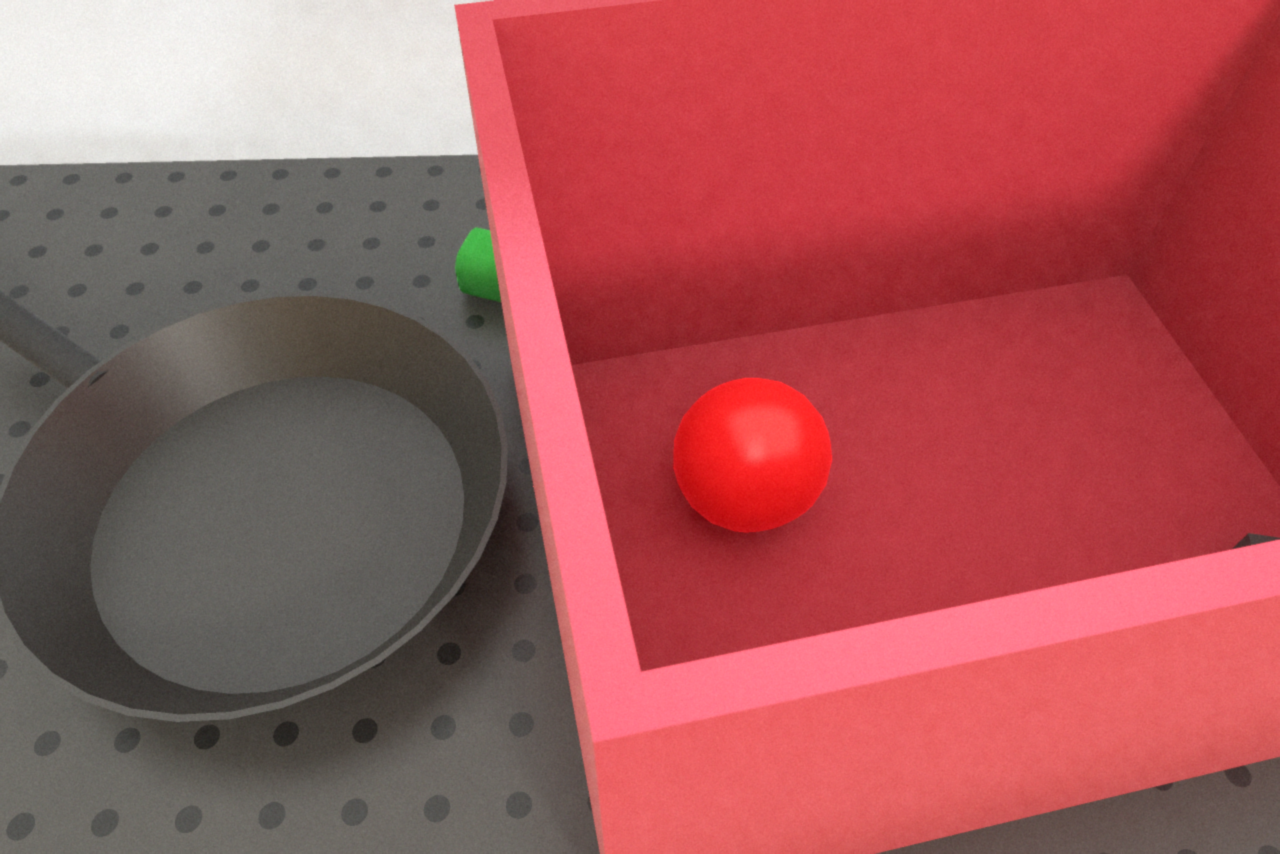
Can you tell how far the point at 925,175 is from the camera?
around 49.4 cm
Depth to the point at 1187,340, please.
around 55.7 cm
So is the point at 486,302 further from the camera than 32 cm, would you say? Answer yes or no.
yes
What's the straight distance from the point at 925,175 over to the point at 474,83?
around 25.2 cm
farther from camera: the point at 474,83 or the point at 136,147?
the point at 136,147
